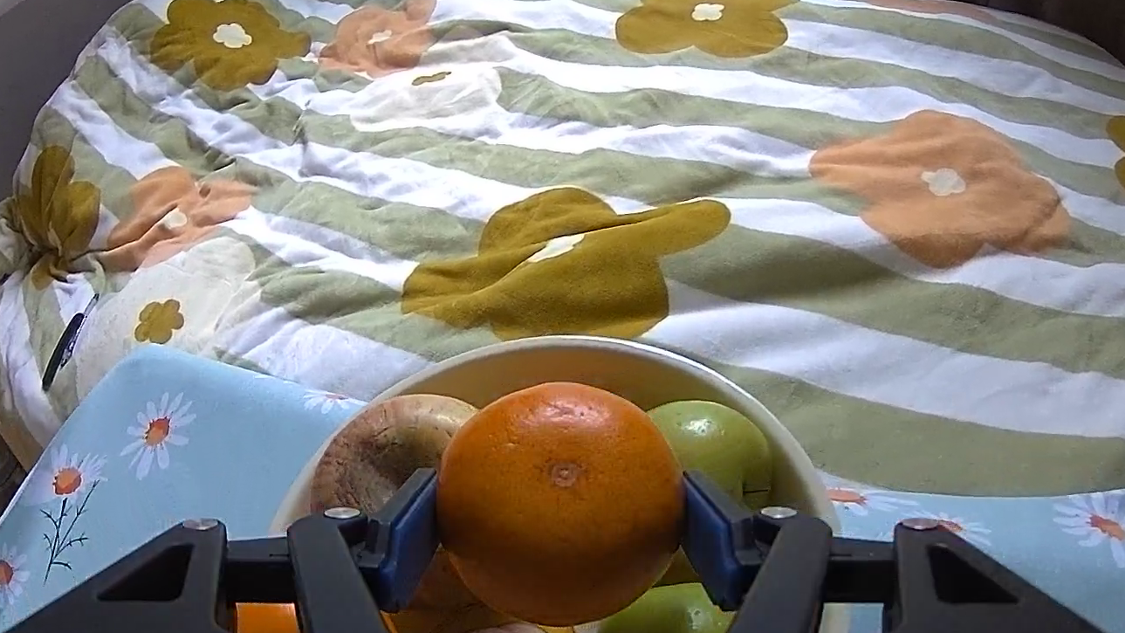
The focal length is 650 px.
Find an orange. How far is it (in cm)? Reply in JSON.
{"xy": [559, 491], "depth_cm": 11.5}
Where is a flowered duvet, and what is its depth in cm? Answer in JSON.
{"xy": [932, 226], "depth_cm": 53.1}
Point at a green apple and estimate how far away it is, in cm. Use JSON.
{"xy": [675, 621], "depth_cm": 15.7}
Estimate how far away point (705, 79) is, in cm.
77.4
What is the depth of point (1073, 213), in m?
0.512
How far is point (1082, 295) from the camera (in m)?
0.446
